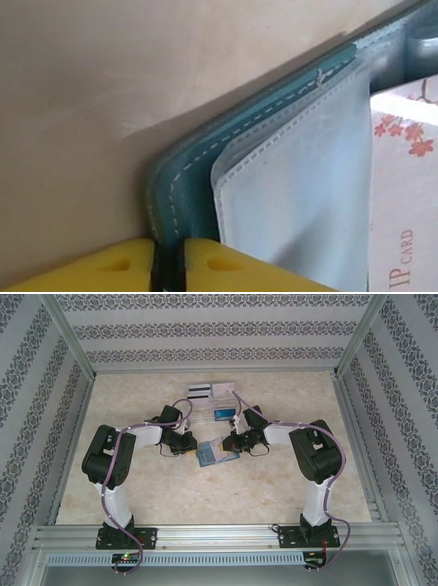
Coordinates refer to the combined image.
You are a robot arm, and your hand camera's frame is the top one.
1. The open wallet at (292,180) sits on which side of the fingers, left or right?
right
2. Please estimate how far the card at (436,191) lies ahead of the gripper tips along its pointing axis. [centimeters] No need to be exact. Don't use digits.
three centimetres
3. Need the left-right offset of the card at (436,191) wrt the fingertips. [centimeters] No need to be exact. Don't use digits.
right: seven centimetres
